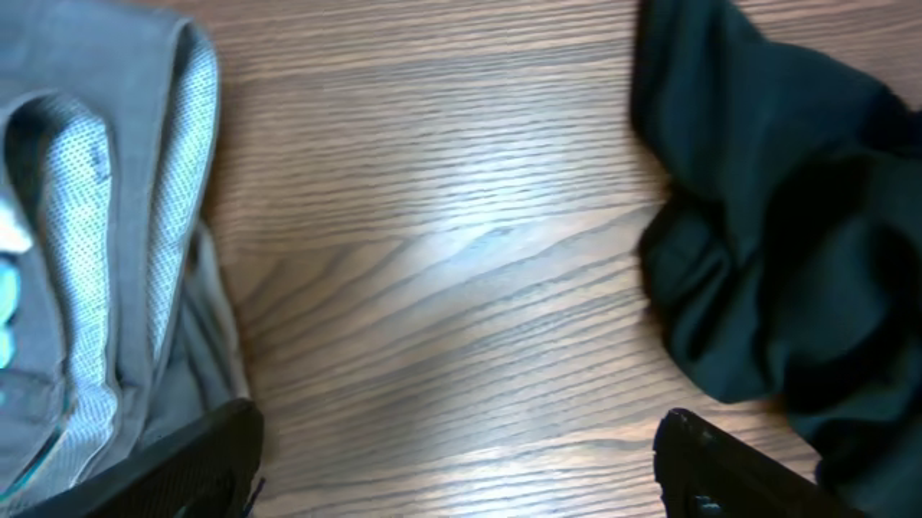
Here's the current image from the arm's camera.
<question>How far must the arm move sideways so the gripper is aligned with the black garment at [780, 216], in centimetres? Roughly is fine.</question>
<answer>Right by 15 cm.</answer>
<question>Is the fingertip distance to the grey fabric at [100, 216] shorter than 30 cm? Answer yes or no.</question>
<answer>Yes.</answer>
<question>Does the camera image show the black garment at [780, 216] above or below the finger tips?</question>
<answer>Above.</answer>
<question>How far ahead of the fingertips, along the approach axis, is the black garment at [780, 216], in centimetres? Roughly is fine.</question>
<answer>13 cm.</answer>
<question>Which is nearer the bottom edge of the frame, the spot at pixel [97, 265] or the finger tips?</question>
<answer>The finger tips.</answer>
